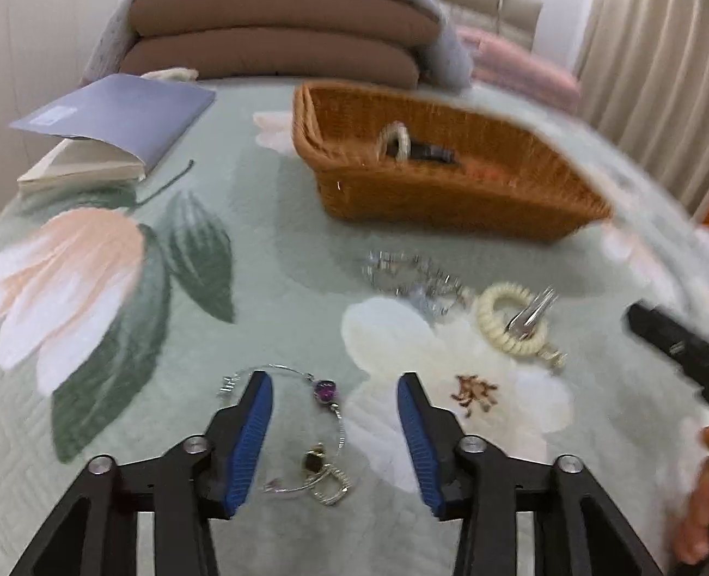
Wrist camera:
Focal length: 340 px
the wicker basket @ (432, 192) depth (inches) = 8
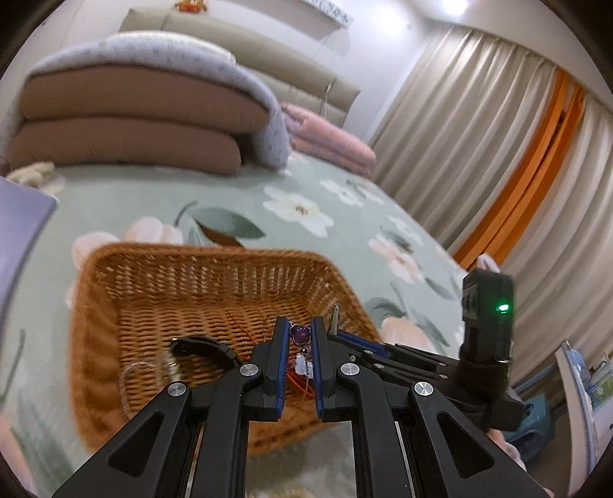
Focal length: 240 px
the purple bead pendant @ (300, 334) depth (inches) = 5
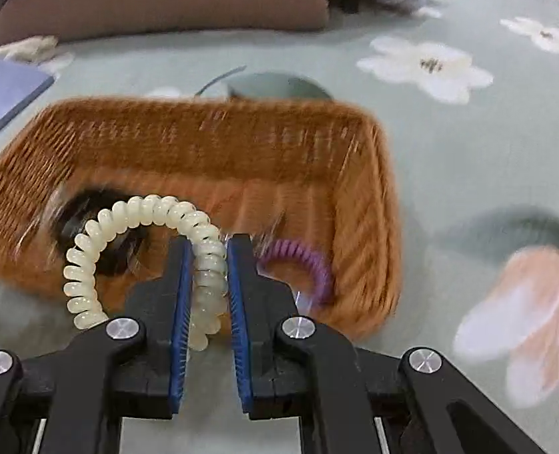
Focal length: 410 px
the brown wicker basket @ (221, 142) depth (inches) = 13
